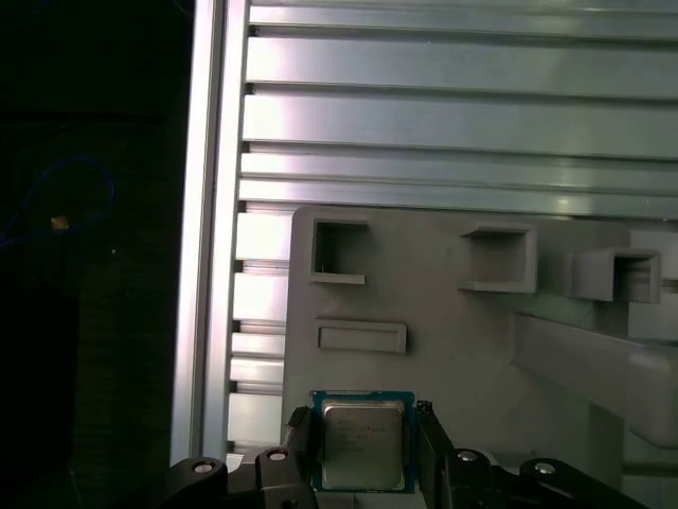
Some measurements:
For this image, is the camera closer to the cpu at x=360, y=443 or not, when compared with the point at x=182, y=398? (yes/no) yes
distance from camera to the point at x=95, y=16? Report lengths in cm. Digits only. 117.0
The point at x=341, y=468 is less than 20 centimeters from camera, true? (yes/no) yes
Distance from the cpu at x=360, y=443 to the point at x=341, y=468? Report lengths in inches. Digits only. 0.4
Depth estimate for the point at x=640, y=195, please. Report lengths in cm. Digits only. 27.2
